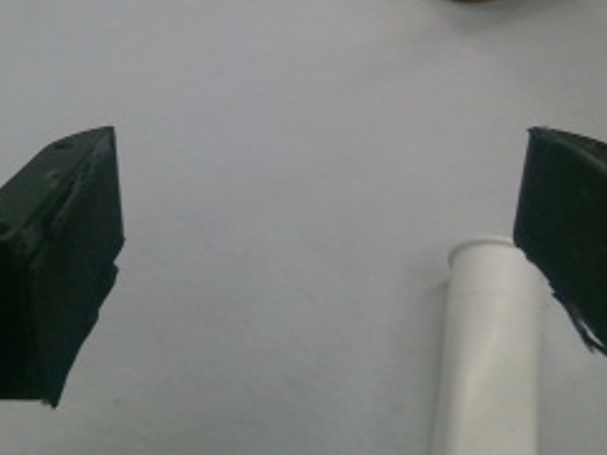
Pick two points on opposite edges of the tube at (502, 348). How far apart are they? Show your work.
Real span ≈ 2.3 cm
Edge pixels: (440, 346), (538, 350)
Apparent span = √((538 - 440)² + (350 - 346)²) = 98 px
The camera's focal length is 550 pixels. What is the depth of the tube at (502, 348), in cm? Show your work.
Depth = focal length × real span / apparent span = 550 × 2.3 / 98 = 12.9 cm
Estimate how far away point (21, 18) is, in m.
0.260
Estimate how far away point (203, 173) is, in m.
0.199
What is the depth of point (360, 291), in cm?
16.9
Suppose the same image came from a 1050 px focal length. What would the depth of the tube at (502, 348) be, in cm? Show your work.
Depth = focal length × real span / apparent span = 1050 × 2.3 / 98 = 24.6 cm
